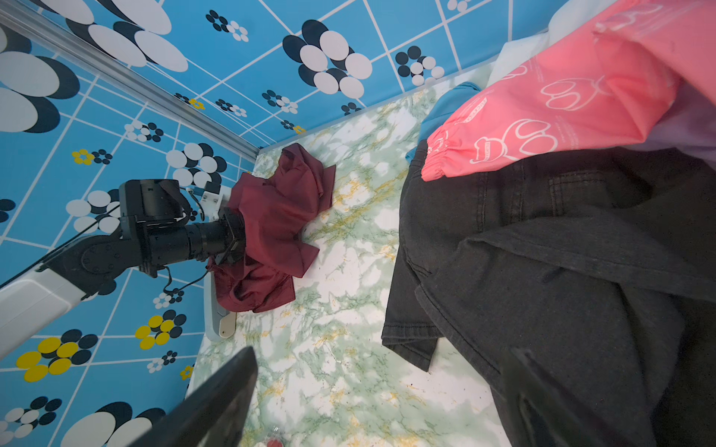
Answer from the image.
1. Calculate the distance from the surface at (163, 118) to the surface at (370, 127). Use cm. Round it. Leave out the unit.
60
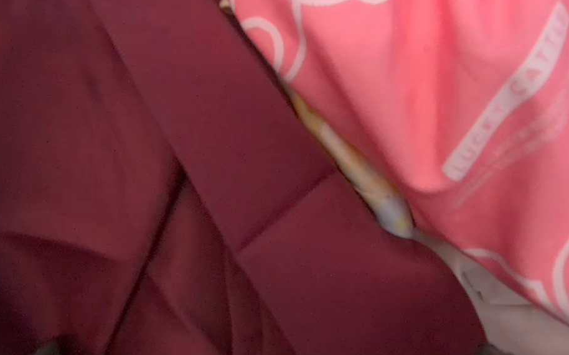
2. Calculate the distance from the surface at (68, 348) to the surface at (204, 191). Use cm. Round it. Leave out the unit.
4
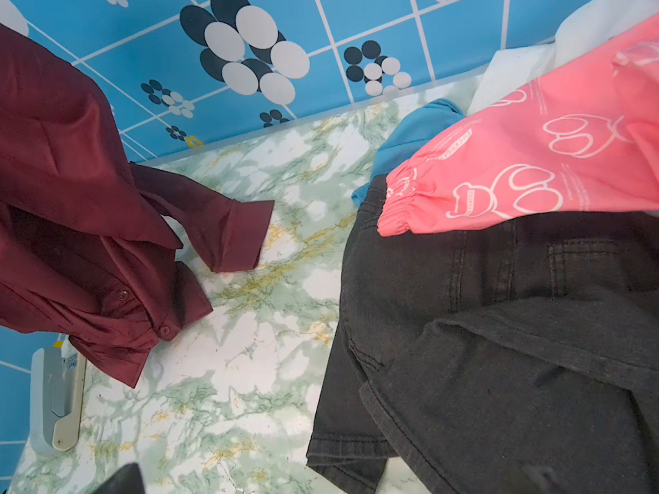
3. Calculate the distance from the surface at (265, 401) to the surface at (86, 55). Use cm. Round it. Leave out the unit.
57
